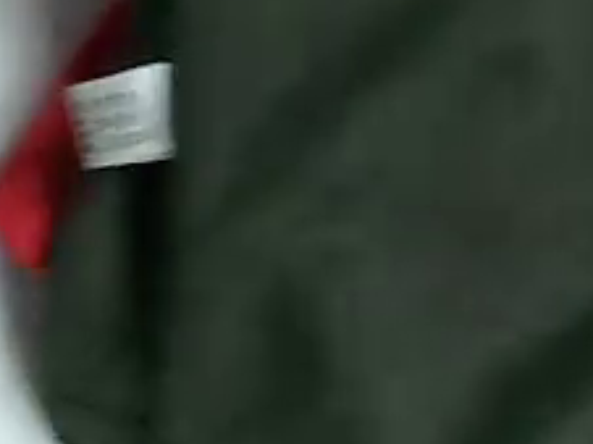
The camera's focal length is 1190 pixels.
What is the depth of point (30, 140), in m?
0.212
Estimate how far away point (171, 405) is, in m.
0.206
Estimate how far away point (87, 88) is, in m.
0.184
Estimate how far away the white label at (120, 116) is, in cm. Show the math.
Actual size ≈ 1.6 cm
Edge pixels: (74, 123), (170, 110)
Size in the image = √((170 - 74)² + (123 - 110)²) = 97 px
Depth = focal length · actual size / size in the image = 1190 · 1.6 / 97 = 19.6 cm
